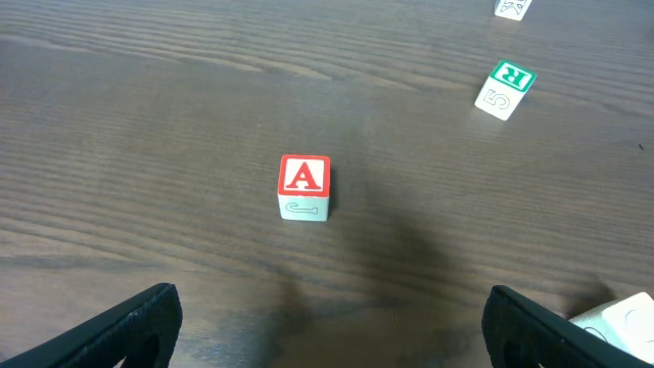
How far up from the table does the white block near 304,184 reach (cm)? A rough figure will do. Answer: 3
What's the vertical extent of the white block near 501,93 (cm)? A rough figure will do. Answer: 3
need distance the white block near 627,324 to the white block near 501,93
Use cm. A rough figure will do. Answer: 17
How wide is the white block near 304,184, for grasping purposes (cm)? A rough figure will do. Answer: 3
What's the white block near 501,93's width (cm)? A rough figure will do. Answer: 3
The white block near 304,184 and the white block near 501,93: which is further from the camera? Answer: white block near 501,93
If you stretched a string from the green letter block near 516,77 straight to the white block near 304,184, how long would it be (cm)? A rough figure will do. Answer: 19
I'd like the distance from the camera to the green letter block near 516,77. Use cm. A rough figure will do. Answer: 25
